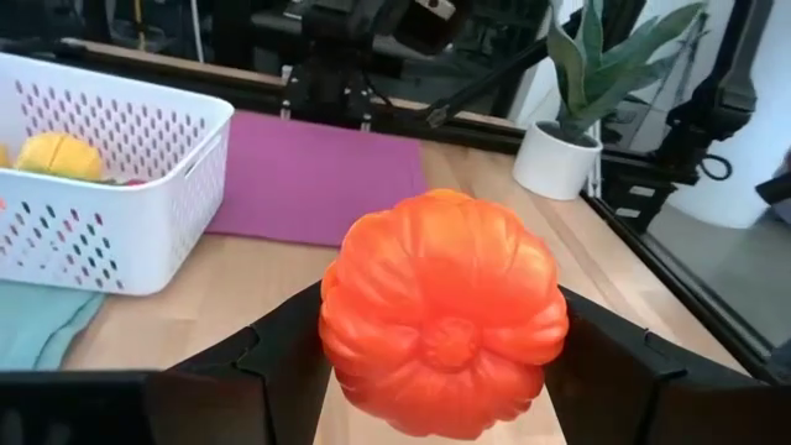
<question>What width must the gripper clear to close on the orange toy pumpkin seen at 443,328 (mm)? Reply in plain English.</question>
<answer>Width-wise, the orange toy pumpkin seen at 443,328 comes in at 45 millimetres.</answer>
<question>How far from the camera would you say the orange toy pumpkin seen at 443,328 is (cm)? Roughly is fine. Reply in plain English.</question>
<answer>Looking through the camera, the orange toy pumpkin seen at 443,328 is about 8 centimetres away.</answer>
